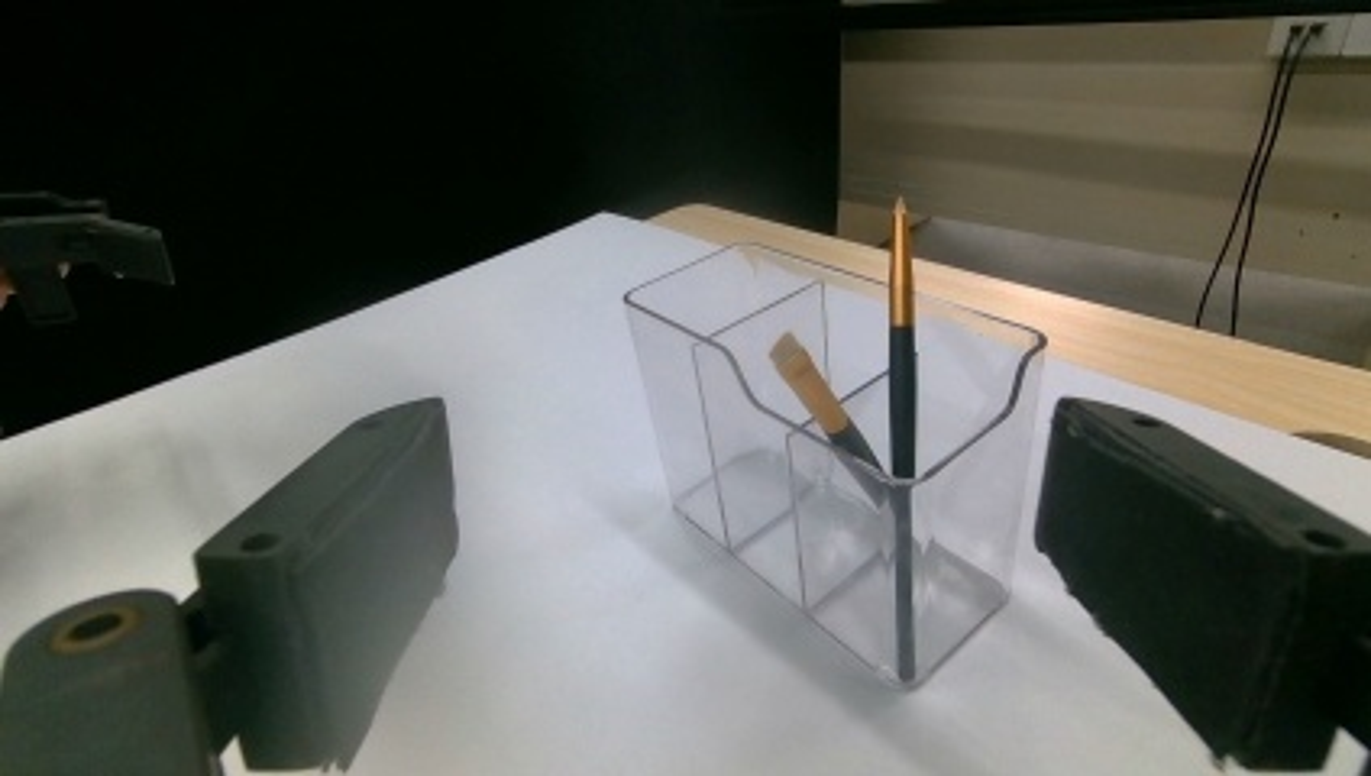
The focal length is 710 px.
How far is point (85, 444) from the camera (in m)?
0.439
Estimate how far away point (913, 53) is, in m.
1.472
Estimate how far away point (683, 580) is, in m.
0.268
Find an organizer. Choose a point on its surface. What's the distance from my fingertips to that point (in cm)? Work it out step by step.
Where the fingertips would meet: pixel (739, 427), depth ≈ 11.2 cm
Organizer: pixel (884, 551), depth ≈ 18.7 cm
Forward = object depth - fingertip depth = 18.7 - 11.2 = 7.5 cm
Right of the fingertips ≈ 4.5 cm
Down from the fingertips ≈ 3.7 cm
Straight-line distance = √(forward² + right² + down²) = √(7.5² + 4.5² + 3.7²) = 9.5 cm
